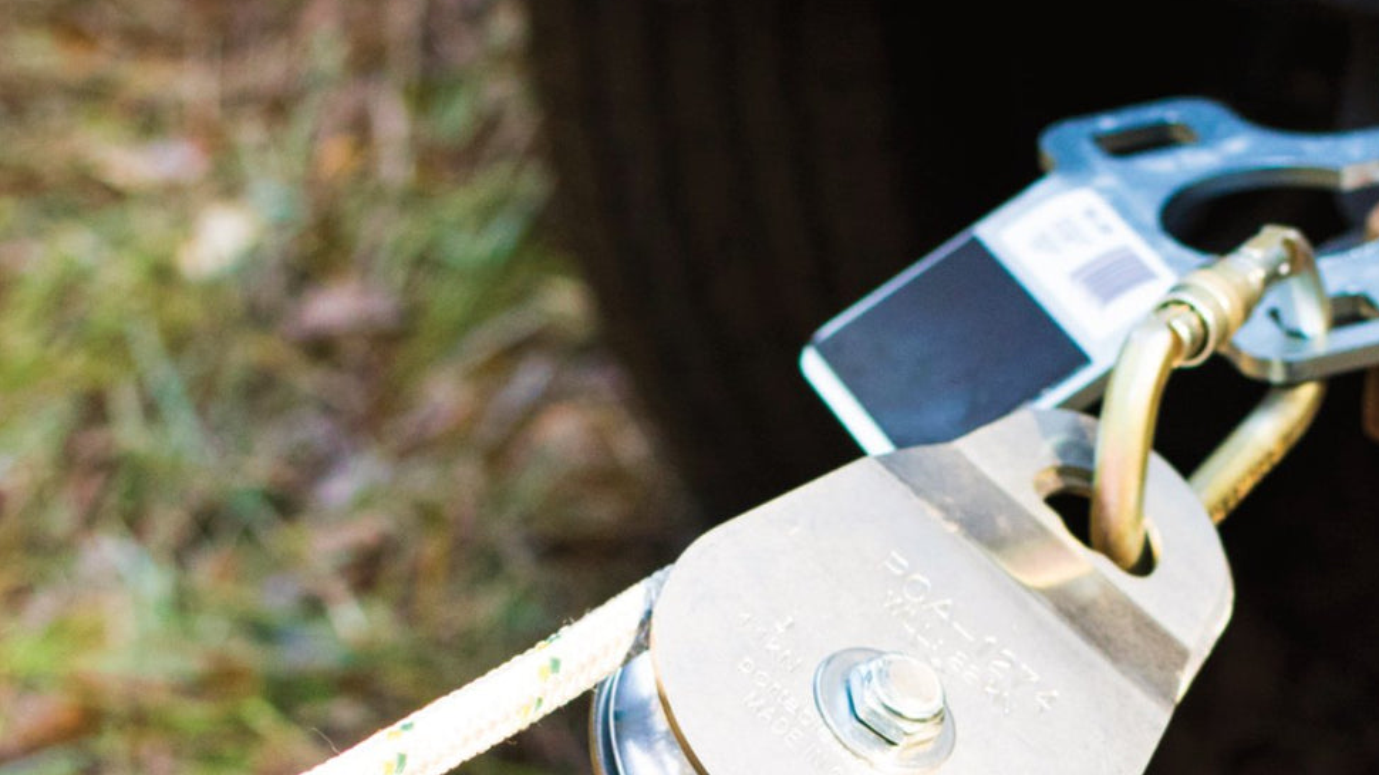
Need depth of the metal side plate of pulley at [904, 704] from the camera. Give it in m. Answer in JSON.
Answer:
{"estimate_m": 0.680}
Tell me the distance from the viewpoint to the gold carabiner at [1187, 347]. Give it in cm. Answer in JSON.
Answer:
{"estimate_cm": 71.6}
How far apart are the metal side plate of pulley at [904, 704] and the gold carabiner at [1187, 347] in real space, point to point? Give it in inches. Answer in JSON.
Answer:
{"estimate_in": 3.9}
